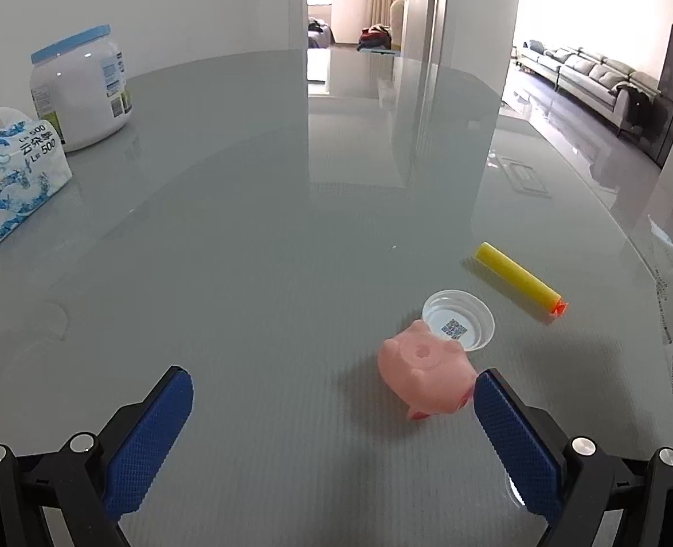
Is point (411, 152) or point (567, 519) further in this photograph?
point (411, 152)

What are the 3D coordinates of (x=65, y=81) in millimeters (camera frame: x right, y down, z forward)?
(-333, -236, 286)

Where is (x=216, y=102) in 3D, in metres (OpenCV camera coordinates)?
(-0.177, -0.252, 0.456)

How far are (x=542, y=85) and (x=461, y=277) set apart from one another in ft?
19.435

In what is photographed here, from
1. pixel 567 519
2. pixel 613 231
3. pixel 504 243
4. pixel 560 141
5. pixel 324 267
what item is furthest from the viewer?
pixel 560 141

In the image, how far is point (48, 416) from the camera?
0.132 metres

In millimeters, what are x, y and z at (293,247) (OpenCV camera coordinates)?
(-28, -17, 231)

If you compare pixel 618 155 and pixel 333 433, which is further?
pixel 618 155

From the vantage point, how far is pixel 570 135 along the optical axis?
2.646 meters

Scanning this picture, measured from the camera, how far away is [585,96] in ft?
11.088

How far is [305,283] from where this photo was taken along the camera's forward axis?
209 mm

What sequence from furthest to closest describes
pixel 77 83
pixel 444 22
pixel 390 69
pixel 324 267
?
pixel 444 22, pixel 390 69, pixel 77 83, pixel 324 267

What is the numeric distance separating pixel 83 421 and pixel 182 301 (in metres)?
0.093

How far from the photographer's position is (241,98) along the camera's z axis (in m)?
0.463

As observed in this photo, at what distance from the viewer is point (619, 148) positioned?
8.758 feet

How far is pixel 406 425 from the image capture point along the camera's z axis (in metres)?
0.148

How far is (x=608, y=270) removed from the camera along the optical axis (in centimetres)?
22.6

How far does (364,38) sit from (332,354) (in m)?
3.912

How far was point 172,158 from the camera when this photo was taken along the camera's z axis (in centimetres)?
32.7

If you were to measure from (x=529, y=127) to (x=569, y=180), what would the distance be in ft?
0.541

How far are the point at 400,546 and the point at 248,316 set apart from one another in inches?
5.50

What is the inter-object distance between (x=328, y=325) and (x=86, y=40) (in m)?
0.462
